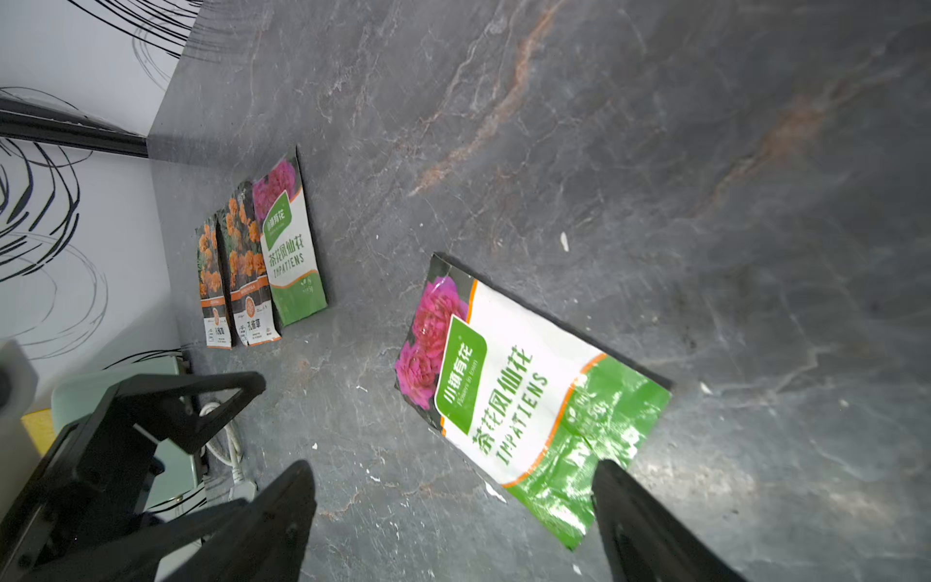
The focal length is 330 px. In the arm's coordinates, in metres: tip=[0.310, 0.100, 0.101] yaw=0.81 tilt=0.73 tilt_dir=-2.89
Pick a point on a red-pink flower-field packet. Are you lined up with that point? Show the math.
Red-pink flower-field packet: at (535, 403)
Spot straight below the gripper: (566, 380)
Offset right in the picture ≈ -0.016 m
Offset up in the picture ≈ -0.015 m
Picture right, in the arm's axes = (cos(yaw), sin(yaw)) = (cos(0.81), sin(0.81)) = (0.689, 0.724)
Picture up, in the arm's axes = (-sin(yaw), cos(yaw)) = (-0.724, 0.689)
Move = offset right × picture right + offset up × picture up = -0.016 × (0.689, 0.724) + (-0.015) × (-0.724, 0.689) = (0.000, -0.022) m
Goal = tip + move = (0.310, 0.100) + (0.000, -0.022) = (0.310, 0.078) m
Distance to move = √(0.000² + (-0.022)²) = 0.022 m
Lined up (within 0.02 m)? 0.022 ≥ 0.02, so no
